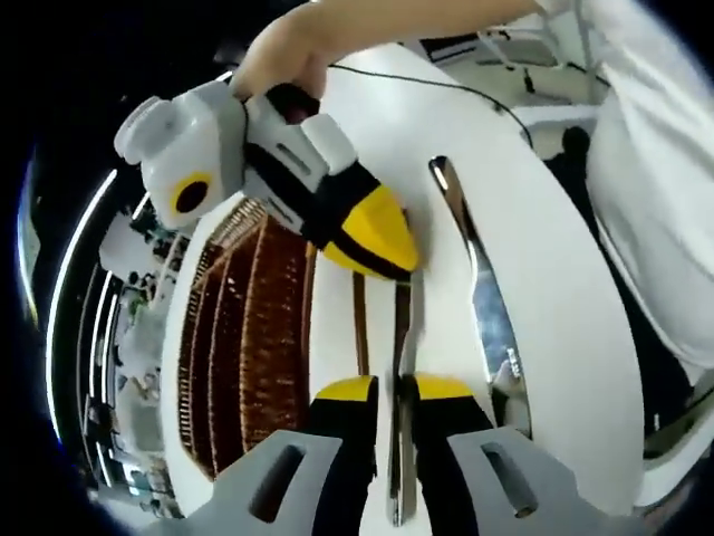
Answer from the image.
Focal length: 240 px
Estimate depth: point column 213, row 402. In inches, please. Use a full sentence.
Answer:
Along the camera's viewing axis, point column 213, row 402 is 6.0in out.
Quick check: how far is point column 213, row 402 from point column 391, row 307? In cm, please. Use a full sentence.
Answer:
A string stretched from point column 213, row 402 to point column 391, row 307 would measure 18.8cm.
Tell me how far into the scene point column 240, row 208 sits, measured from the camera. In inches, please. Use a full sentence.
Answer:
Along the camera's viewing axis, point column 240, row 208 is 11.2in out.
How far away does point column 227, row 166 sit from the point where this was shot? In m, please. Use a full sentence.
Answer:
From where the picture was taken, point column 227, row 166 is about 0.106m away.
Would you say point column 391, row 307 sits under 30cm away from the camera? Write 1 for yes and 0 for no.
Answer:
1
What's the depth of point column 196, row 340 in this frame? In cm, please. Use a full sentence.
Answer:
Relative to the camera, point column 196, row 340 sits at a depth of 21.7cm.
